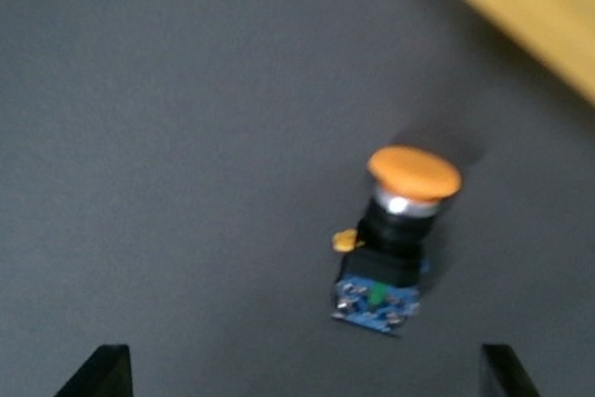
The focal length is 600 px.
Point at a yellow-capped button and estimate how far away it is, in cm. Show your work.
Position in the image: (409, 173)
Edge pixels: (370, 160), (458, 189)
Span in pixels = √((458 - 370)² + (189 - 160)²) = 93 px
True span ≈ 3.9 cm
Distance = focal length × true span / span in pixels = 600 × 3.9 / 93 = 25.2 cm
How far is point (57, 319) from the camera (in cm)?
30.9
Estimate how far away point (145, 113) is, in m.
0.28
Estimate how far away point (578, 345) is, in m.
0.29
